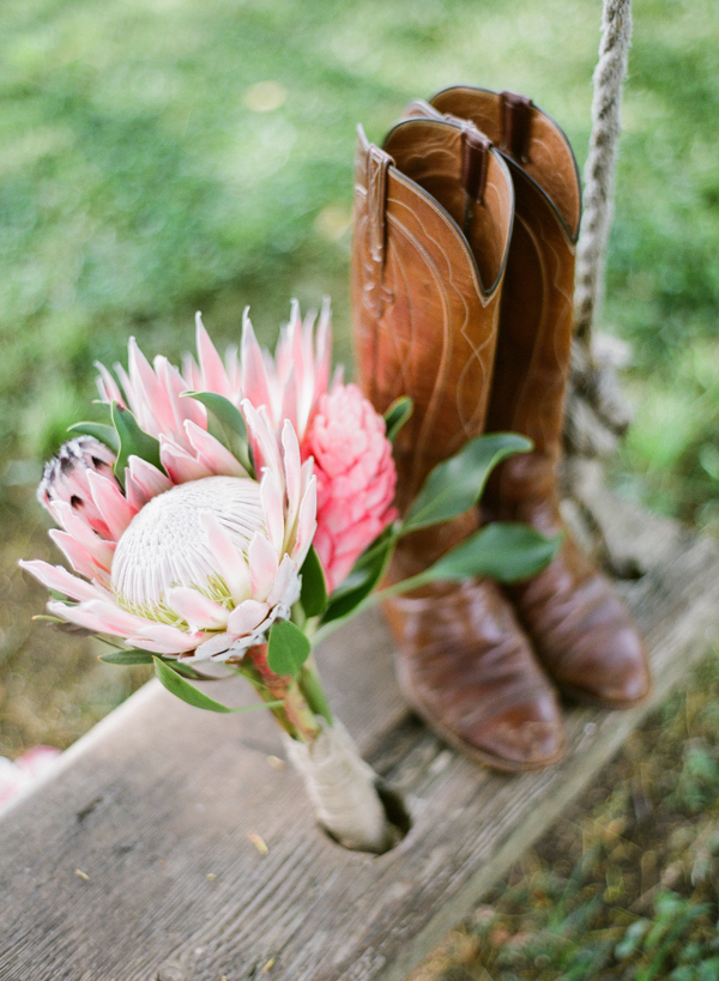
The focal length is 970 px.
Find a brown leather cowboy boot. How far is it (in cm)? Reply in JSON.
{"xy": [448, 393], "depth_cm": 59.5}
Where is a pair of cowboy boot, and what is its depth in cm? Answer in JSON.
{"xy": [472, 380], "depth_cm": 58.6}
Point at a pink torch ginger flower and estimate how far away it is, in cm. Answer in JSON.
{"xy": [349, 478], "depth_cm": 47.9}
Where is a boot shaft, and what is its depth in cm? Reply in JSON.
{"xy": [530, 295], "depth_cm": 60.4}
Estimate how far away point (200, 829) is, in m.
0.61
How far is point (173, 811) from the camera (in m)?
0.61
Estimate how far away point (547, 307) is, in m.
0.60
